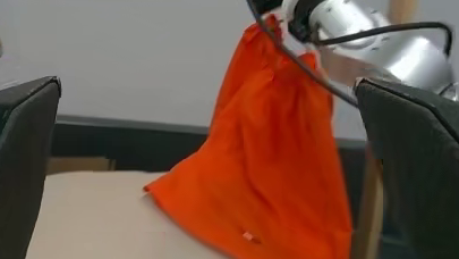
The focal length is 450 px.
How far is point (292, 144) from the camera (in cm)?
56.9
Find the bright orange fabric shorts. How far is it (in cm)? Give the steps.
Location: (265, 166)
Opposite edges: (218, 249), (332, 108)
Size in the image = sqrt((332 - 218)^2 + (249 - 108)^2) = 181 px
True size ≈ 22.1 cm
Distance = focal length * true size / size in the image = 450 * 22.1 / 181 = 54.9 cm
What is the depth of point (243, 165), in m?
0.601
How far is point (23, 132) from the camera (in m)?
0.081
